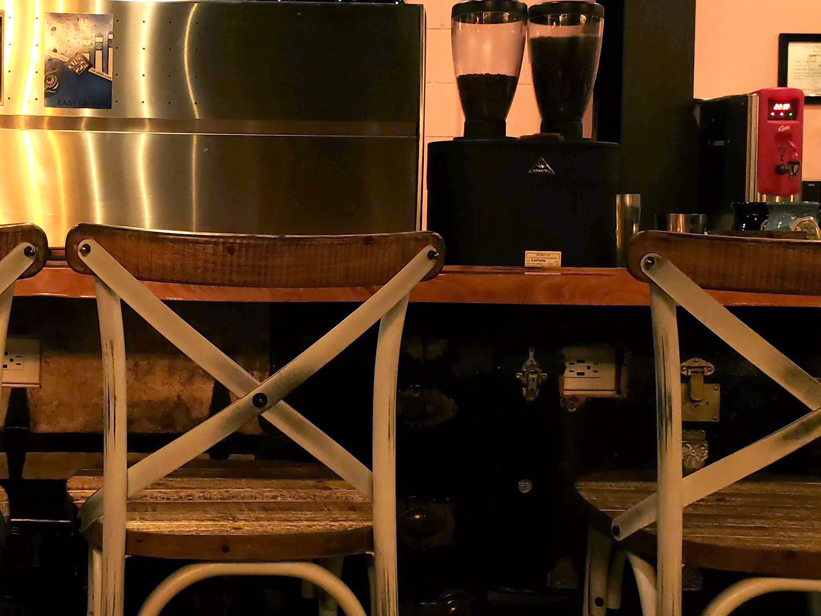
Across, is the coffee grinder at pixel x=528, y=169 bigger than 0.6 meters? Nope
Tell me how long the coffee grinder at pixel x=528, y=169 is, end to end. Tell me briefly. Roughly 0.4 meters at its longest.
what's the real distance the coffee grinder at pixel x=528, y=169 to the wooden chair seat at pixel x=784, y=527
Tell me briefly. Just about 0.6 meters.
